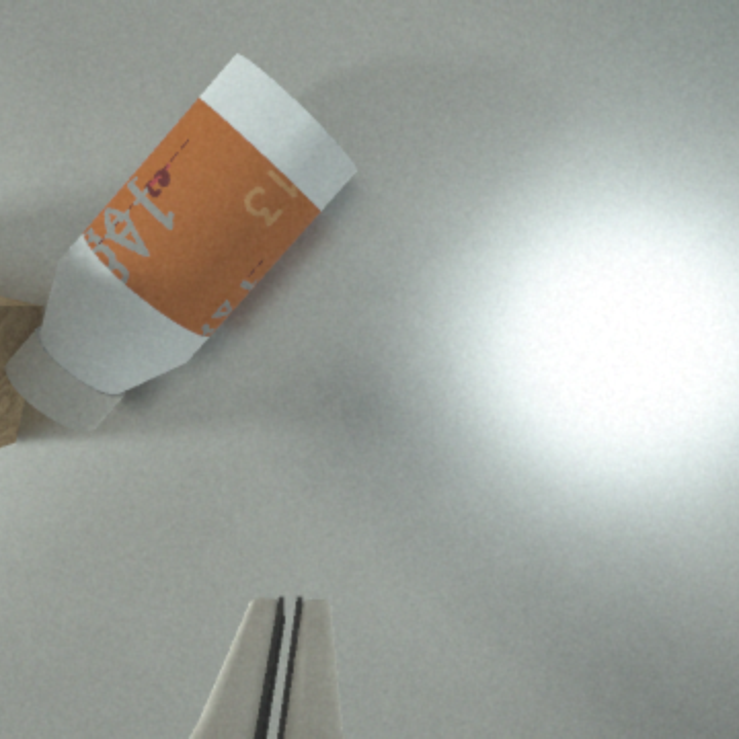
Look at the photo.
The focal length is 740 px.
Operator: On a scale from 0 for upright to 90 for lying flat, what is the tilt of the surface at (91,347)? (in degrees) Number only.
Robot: 63
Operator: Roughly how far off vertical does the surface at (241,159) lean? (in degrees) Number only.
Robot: 83
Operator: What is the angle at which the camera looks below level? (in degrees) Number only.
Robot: 85
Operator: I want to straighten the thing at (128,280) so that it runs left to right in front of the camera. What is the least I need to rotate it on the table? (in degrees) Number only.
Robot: 48
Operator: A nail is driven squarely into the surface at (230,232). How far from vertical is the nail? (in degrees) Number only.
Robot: 33
